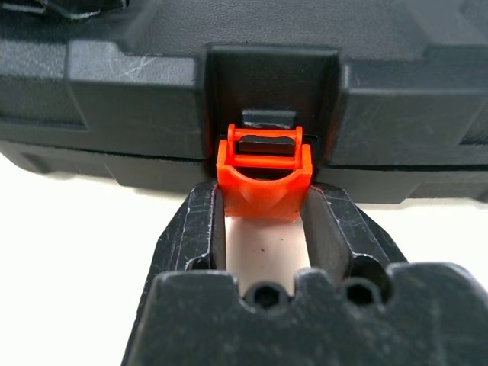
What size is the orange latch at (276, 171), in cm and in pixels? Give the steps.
Actual size ≈ 2.8 cm
Opposite edges: (216, 170), (311, 173)
Size in pixels = √((311 − 216)² + (173 − 170)²) = 95 px
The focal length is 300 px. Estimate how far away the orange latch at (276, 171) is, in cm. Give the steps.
Depth = focal length × actual size / size in pixels = 300 × 2.8 / 95 = 8.8 cm
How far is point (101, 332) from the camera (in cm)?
10.0
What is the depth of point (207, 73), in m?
0.08
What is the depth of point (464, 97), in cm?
7.2
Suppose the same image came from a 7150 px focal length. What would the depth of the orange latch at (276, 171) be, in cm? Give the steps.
Depth = focal length × actual size / size in pixels = 7150 × 2.8 / 95 = 210.7 cm
